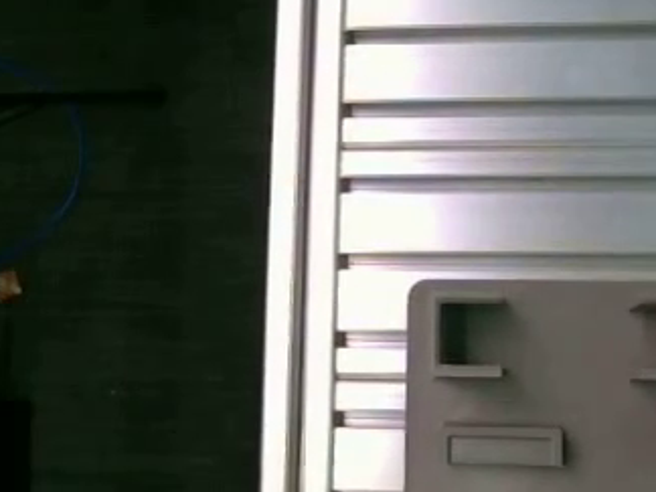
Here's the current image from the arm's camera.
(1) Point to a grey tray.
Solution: (638, 373)
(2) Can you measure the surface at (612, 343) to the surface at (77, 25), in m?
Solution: Approximately 1.29 metres
